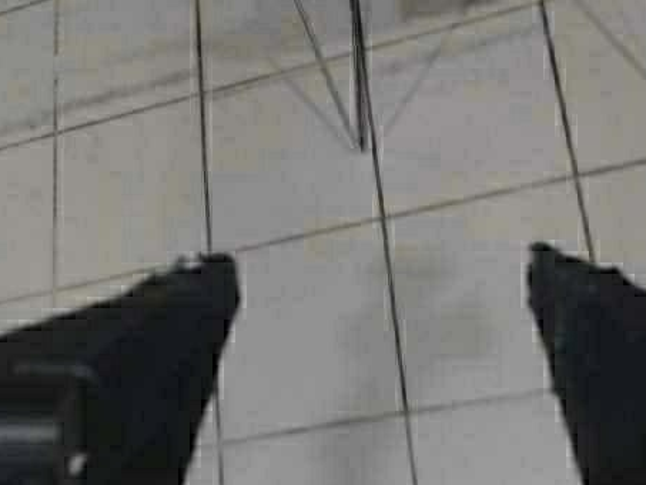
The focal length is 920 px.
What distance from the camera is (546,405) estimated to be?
1170mm

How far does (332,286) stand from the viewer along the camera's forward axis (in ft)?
4.349

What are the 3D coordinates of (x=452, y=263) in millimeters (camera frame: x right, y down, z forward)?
(180, 29, 1267)

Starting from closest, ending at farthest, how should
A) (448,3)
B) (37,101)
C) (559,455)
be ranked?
(559,455), (448,3), (37,101)

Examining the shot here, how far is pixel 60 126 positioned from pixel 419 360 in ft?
2.489

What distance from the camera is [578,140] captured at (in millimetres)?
1248

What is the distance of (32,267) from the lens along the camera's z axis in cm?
153.5

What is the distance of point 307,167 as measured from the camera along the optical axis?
54.82 inches

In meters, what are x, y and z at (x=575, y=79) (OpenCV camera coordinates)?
(0.357, -0.232, 1.272)

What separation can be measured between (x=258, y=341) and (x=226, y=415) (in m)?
0.114

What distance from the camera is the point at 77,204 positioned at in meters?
1.533

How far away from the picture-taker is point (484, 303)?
4.056 feet

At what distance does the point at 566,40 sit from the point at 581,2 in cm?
6.4

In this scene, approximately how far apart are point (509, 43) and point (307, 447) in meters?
0.648

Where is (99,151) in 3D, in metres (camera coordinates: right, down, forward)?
(-0.367, -0.150, 1.546)

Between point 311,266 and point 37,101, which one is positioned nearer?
point 311,266

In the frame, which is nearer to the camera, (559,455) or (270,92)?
(559,455)

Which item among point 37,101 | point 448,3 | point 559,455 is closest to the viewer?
point 559,455

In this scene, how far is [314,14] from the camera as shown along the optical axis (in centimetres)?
147.9

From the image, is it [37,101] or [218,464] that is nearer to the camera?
[218,464]

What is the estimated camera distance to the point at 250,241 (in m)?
1.395

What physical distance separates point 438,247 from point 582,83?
1.018ft

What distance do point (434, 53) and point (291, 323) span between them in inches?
17.86
